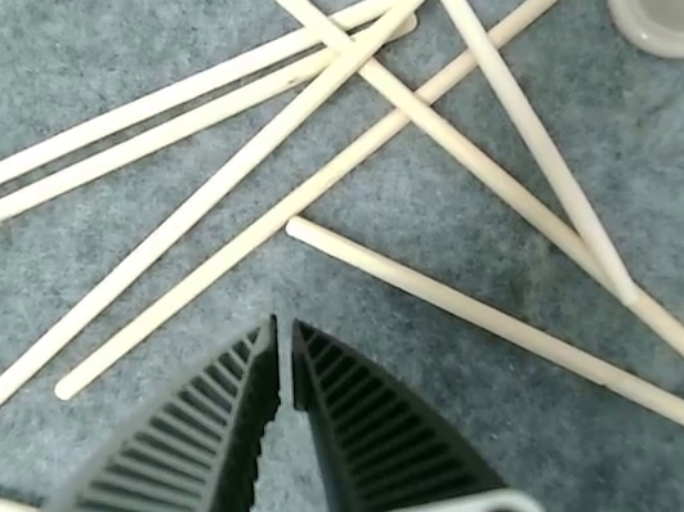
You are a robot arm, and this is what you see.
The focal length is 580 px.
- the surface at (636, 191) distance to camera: 0.158 m
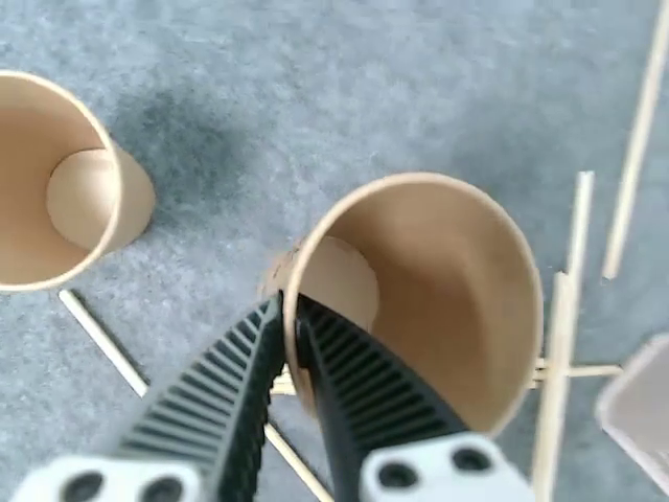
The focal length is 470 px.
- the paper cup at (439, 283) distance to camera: 0.192 m
